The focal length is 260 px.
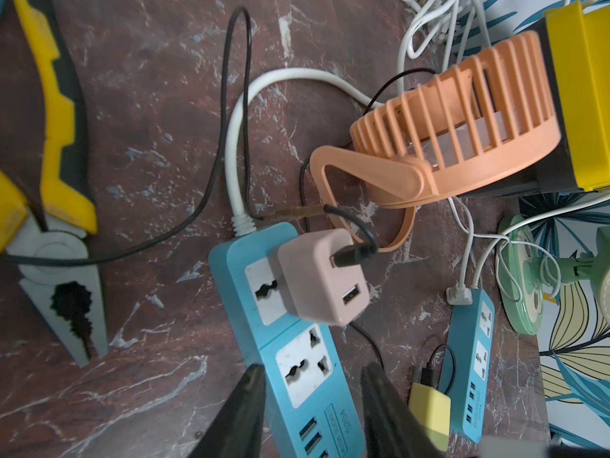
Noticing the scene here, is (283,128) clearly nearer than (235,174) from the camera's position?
No

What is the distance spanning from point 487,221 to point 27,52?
565 mm

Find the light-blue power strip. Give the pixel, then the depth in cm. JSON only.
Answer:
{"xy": [236, 253], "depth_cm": 13.9}

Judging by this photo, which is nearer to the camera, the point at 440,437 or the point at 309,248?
the point at 309,248

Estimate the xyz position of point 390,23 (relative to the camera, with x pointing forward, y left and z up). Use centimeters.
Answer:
(32.8, -11.1, 25.0)

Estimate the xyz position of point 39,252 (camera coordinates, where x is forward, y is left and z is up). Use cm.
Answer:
(10.6, 10.7, -0.9)

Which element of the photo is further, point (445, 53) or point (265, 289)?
point (445, 53)

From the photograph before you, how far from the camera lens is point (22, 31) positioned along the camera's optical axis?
0.12 meters

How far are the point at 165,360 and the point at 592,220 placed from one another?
2.658 feet

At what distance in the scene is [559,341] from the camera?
0.57m

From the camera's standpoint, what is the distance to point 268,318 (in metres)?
0.14

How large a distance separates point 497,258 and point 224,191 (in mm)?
480

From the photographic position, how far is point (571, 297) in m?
0.56

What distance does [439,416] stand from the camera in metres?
0.24

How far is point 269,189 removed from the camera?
0.629 feet

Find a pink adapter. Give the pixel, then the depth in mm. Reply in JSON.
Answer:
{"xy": [322, 277], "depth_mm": 115}

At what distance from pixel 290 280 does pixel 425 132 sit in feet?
0.38

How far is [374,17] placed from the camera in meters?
0.31

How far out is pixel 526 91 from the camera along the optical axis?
0.14 m
